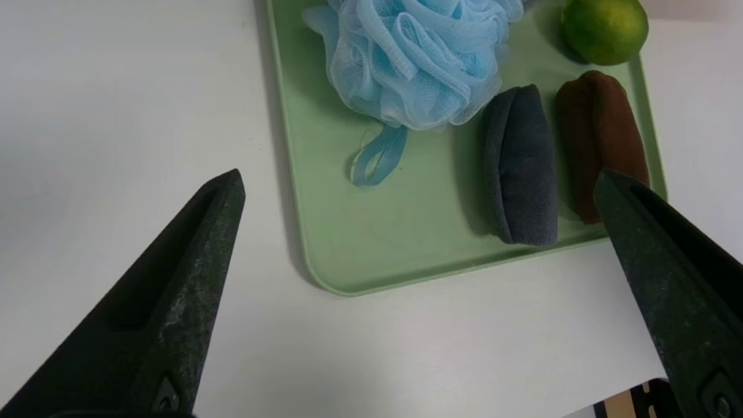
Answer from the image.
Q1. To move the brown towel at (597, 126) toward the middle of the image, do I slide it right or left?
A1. left

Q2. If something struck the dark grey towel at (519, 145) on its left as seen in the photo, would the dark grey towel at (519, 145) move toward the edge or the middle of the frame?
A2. the edge

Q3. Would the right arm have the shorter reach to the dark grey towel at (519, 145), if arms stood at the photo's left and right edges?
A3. yes

